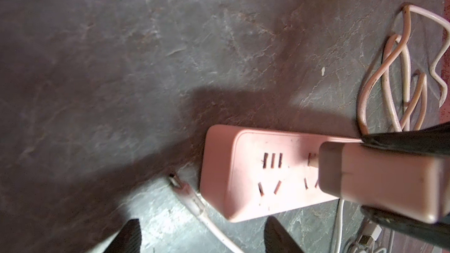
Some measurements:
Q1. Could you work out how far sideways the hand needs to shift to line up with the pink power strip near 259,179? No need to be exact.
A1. 3 cm right

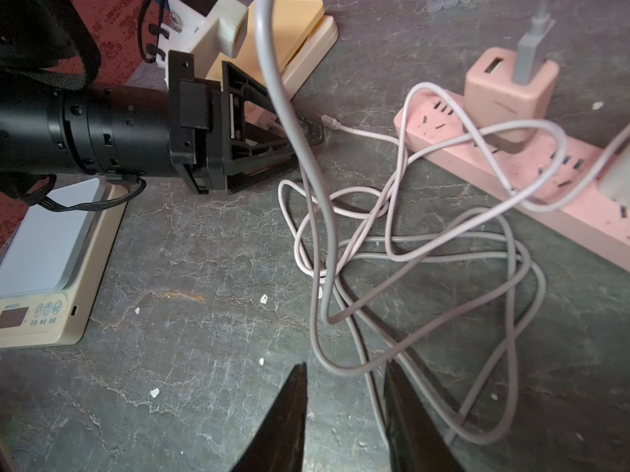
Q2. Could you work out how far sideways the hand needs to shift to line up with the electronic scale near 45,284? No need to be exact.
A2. 30 cm left

